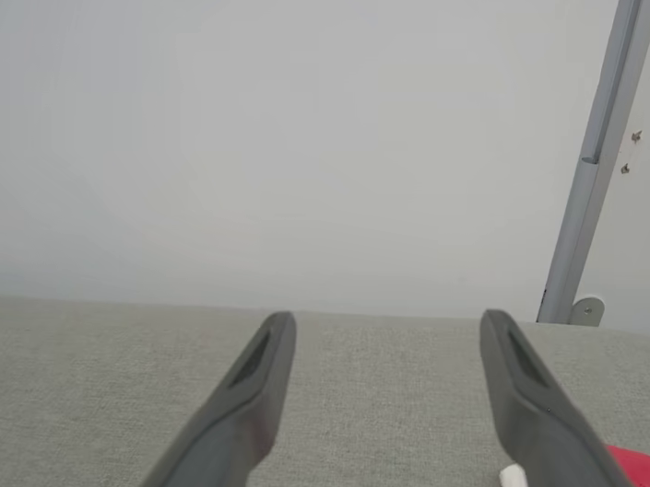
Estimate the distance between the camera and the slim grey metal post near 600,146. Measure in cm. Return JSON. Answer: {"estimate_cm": 49.3}
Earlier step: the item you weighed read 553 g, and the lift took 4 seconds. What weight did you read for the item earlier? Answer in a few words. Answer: 553 g
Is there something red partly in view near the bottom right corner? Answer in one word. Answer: Yes
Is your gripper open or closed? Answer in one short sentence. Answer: My gripper is open.
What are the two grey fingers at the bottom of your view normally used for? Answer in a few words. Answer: Gripping and holding objects
